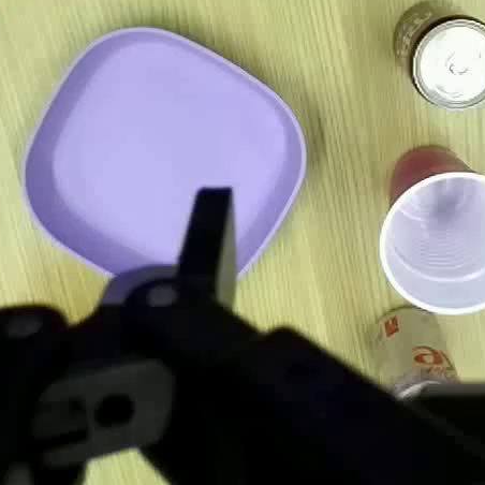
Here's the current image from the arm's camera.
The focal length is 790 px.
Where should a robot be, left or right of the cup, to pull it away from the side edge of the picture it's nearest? left
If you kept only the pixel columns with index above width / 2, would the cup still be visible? yes
